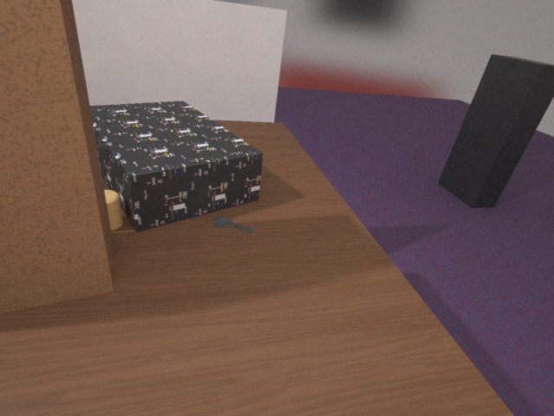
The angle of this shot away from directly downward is 59 deg.
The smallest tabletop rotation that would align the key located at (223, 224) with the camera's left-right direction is 19 deg.
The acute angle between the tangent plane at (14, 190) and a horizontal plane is 90 deg.
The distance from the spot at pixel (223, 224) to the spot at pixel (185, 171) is 7cm.
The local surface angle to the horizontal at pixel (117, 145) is 0 deg.
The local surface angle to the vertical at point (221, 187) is 0 deg.
